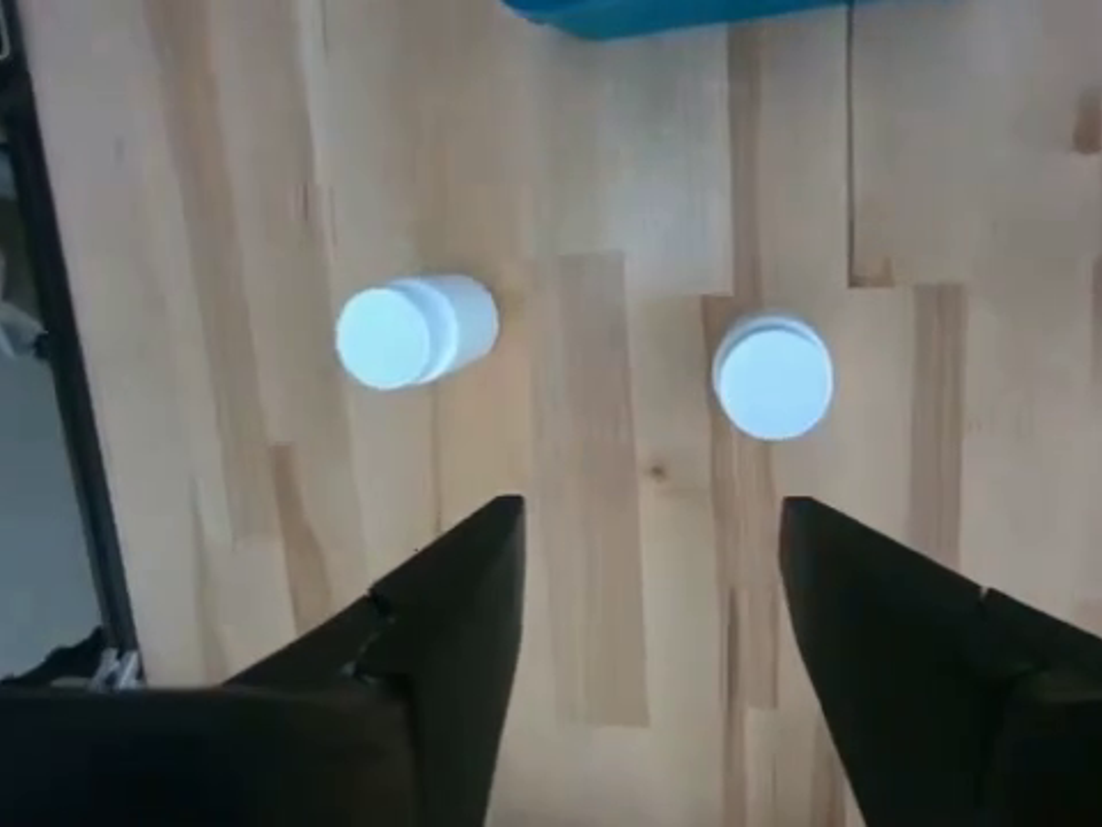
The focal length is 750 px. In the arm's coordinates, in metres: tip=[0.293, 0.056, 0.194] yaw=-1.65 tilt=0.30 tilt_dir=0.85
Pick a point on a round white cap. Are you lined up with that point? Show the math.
Round white cap: pixel (772, 368)
Where the gripper would land: (734, 395)
Gap right in the image ~ 0.011 m
Gap up in the image ~ 0.009 m
Image right, in the arm's axes = (cos(yaw), sin(yaw)) = (cos(-1.65), sin(-1.65)) = (-0.079, -0.997)
Image up, in the arm's axes = (-sin(yaw), cos(yaw)) = (0.997, -0.079)
Move = gap right * image right + gap up * image up = 0.011 * (-0.079, -0.997) + 0.009 * (0.997, -0.079) = (0.008, -0.012) m
Goal = tip + move = (0.293, 0.056) + (0.008, -0.012) = (0.301, 0.044) m
Distance to move = sqrt(0.008**2 + (-0.012)**2) = 0.014 m
Lined up (within 0.02 m)? 0.014 < 0.02, so yes
